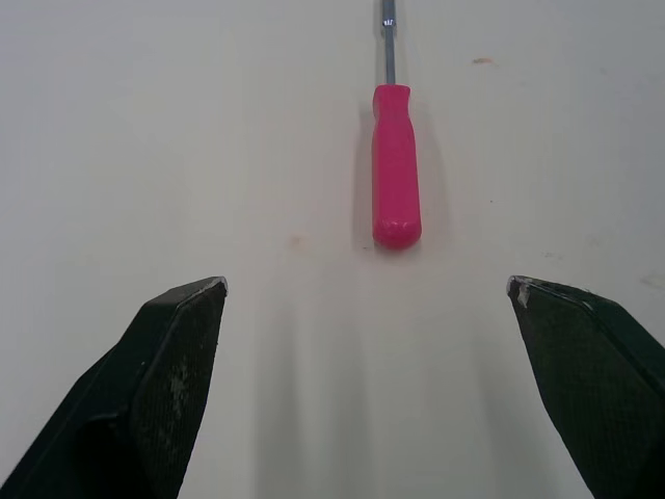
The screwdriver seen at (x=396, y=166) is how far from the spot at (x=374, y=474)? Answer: 11.7cm
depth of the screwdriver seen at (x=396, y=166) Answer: 17.3cm
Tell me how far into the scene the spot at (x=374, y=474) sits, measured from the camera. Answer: 14.4cm
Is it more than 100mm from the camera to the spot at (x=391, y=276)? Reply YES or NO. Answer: YES
